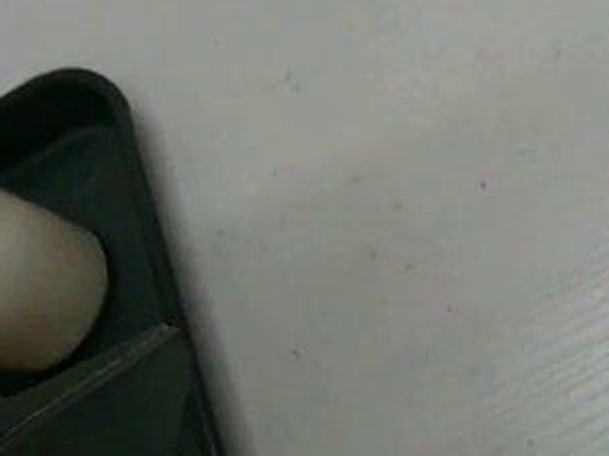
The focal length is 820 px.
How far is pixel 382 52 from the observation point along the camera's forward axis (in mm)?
314

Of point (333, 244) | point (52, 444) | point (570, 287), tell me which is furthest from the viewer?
point (333, 244)

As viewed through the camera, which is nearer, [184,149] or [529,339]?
[529,339]

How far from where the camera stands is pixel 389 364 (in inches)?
10.64

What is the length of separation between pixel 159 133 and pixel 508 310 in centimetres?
16.8

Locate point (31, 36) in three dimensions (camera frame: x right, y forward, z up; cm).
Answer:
(-12.5, 40.5, 8.9)

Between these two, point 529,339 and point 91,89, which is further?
point 91,89

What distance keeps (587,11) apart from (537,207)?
0.253 ft

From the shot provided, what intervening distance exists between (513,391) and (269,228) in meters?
0.111

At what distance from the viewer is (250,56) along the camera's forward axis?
0.342 meters

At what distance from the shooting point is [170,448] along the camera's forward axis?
14.4 cm

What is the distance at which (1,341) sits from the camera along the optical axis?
11.84 inches

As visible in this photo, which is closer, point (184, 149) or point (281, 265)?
point (281, 265)

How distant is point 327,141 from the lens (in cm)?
31.2

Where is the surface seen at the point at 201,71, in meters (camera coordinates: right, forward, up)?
(-0.042, 0.351, 0.065)

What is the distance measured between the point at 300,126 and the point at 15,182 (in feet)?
0.444

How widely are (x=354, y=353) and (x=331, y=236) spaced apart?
0.147 ft

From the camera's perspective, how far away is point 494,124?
0.283m

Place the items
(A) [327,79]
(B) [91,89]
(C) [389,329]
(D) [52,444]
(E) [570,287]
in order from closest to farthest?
1. (D) [52,444]
2. (E) [570,287]
3. (C) [389,329]
4. (A) [327,79]
5. (B) [91,89]

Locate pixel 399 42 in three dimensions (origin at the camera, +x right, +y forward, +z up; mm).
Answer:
(37, 312, 72)

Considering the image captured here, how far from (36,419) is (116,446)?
0.069 feet

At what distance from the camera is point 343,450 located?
267mm

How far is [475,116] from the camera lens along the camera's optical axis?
287 millimetres
